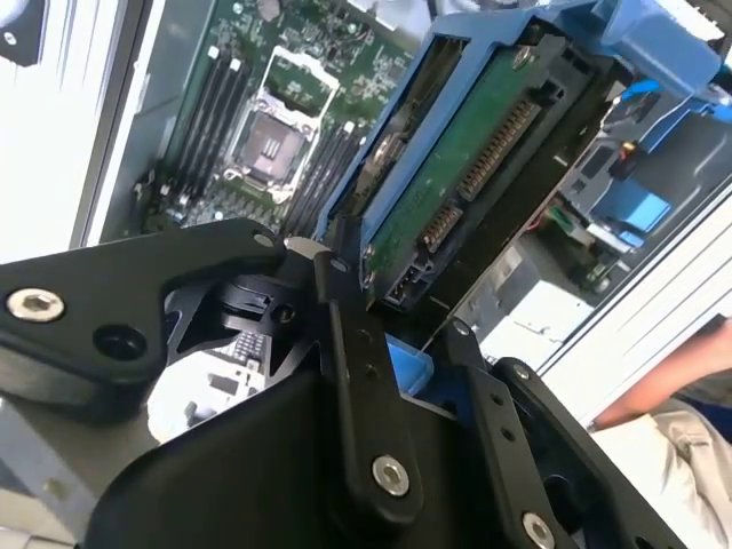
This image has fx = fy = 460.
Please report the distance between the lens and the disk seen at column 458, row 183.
4.4 inches.
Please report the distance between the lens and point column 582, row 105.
3.9 inches.
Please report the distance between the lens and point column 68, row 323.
2.6 inches.
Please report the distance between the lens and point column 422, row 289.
4.7 inches.
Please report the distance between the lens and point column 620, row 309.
15.7 inches.
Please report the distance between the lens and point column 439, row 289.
4.7 inches.
